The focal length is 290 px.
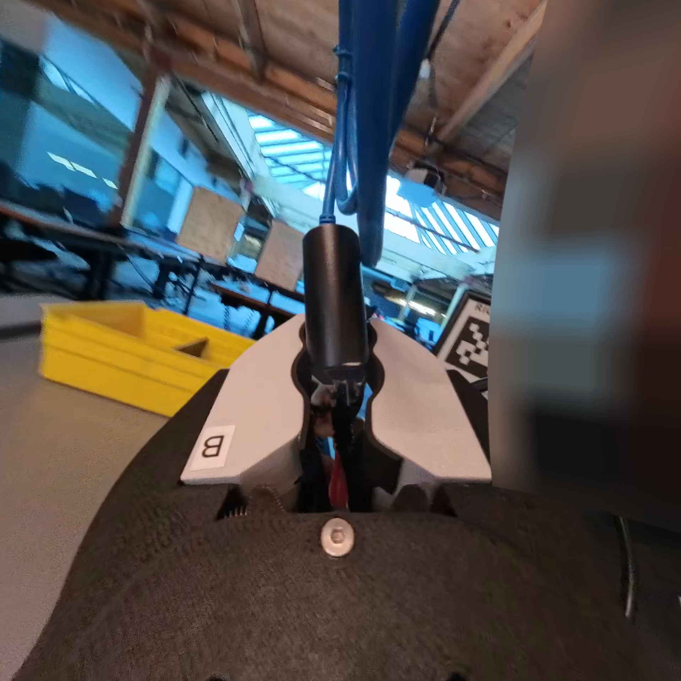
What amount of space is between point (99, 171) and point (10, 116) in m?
1.06

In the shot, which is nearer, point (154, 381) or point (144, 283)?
point (154, 381)

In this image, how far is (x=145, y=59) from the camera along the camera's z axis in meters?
3.61

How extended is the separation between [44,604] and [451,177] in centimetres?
504.6

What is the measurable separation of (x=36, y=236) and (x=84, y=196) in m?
1.93

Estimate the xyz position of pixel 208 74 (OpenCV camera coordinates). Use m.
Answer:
(-1.713, -3.460, 3.714)

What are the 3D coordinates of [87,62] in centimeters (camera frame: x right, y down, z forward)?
(-355.8, -391.8, 402.3)

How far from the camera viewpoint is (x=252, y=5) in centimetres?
290.9

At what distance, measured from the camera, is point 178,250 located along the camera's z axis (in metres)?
4.17

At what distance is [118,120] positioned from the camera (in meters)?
4.72

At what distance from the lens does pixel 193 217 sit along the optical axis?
1441mm

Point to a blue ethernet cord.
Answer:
[342,147]

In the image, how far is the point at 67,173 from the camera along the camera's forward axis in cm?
429.3

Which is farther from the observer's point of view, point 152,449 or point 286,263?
point 286,263

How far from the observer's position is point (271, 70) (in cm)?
373.2

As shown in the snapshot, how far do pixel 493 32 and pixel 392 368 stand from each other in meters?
3.64

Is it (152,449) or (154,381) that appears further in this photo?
(154,381)

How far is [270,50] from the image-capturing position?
11.463 ft
